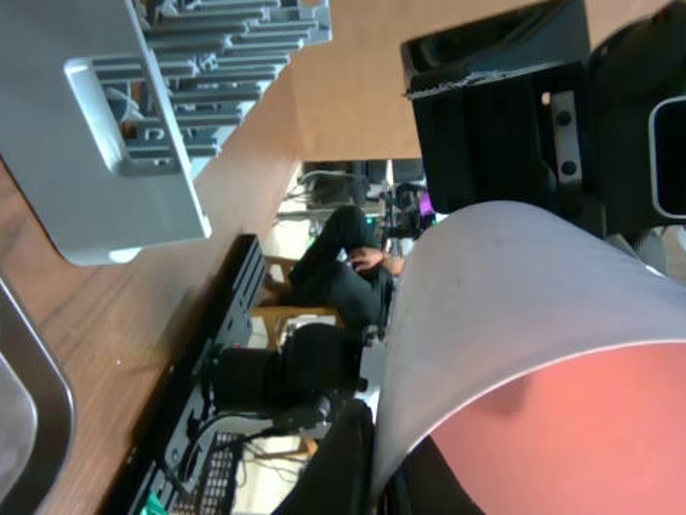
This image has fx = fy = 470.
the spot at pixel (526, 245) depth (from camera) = 4 in
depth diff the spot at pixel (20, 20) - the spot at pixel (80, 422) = -4 in
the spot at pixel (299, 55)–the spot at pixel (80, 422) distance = 26 in
